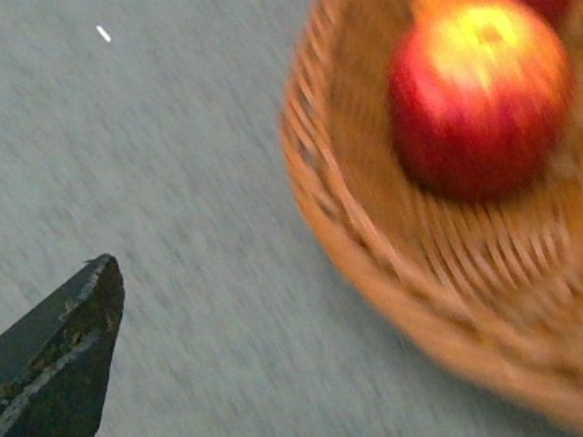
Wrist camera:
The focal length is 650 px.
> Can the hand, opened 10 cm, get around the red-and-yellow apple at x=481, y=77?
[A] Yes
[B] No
A
